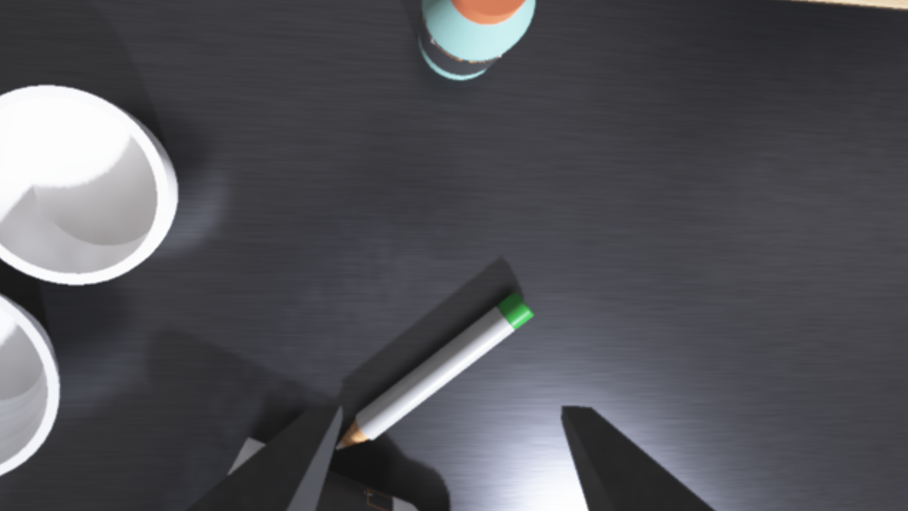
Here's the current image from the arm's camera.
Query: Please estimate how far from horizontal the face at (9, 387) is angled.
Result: 0°
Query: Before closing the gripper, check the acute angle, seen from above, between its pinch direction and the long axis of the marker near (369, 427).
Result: 38°
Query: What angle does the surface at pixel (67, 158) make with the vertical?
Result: 90°
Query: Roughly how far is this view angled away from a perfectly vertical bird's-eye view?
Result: 15°
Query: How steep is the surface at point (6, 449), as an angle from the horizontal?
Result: 56°
